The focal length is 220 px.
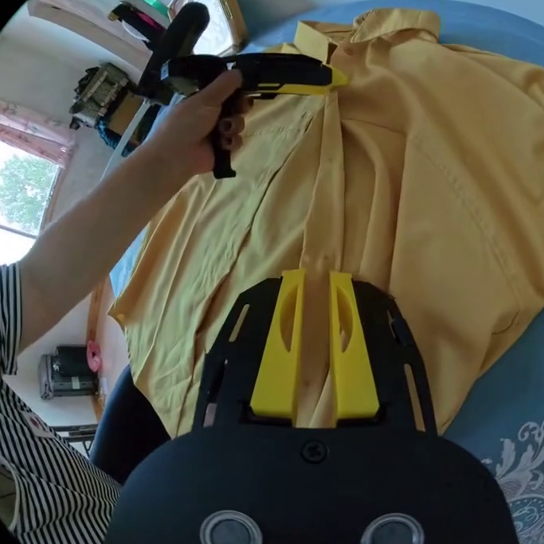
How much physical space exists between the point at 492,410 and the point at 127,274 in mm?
746

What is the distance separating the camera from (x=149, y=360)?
391 mm

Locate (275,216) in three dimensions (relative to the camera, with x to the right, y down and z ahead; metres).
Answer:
(0.002, -0.064, 0.253)

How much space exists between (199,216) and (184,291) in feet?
0.409

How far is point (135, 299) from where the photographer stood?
469mm

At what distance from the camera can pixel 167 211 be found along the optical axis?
1.357 ft

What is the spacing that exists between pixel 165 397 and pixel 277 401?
0.393 metres

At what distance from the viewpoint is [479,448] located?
3.67 inches

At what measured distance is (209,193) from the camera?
35.7 cm

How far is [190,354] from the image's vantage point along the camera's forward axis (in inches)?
12.34

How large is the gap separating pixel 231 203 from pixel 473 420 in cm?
37.4

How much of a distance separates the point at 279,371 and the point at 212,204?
1.072 ft

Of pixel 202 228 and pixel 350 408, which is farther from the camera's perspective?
pixel 202 228

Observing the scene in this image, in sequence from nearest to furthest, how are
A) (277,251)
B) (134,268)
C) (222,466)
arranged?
(222,466)
(277,251)
(134,268)

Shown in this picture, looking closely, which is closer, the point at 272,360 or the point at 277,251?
the point at 272,360

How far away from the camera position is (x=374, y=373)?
64 millimetres

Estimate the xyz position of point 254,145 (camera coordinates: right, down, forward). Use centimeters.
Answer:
(-3.3, -19.3, 31.7)

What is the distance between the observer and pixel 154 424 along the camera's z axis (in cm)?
42.9

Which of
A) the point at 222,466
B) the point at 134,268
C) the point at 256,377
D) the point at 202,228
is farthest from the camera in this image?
the point at 134,268

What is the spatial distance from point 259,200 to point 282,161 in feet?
0.190

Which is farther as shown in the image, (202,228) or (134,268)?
(134,268)

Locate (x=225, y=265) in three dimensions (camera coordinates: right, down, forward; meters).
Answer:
(-0.063, -0.009, 0.297)

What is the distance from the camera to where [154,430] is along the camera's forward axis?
426 millimetres
